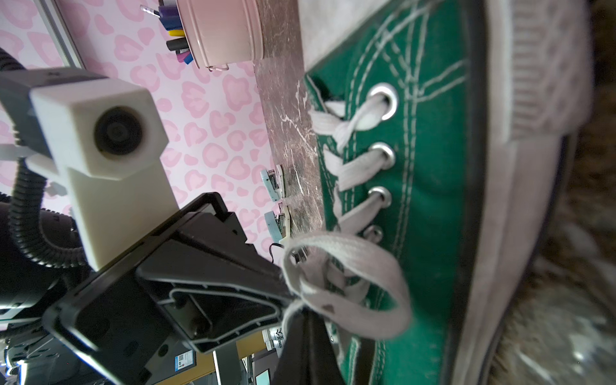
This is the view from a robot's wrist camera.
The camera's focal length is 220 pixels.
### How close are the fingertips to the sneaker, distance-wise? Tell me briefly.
The gap between the jaw tips and the sneaker is about 0.080 metres.

